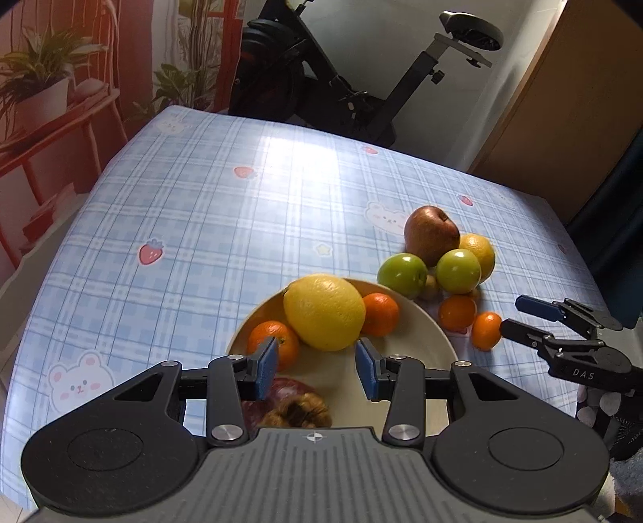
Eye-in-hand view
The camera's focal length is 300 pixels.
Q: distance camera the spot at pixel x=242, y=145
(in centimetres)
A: about 39.4 centimetres
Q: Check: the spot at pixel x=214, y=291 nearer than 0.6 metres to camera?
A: yes
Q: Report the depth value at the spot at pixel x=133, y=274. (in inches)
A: about 9.5 inches
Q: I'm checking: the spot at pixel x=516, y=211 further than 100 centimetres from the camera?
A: no
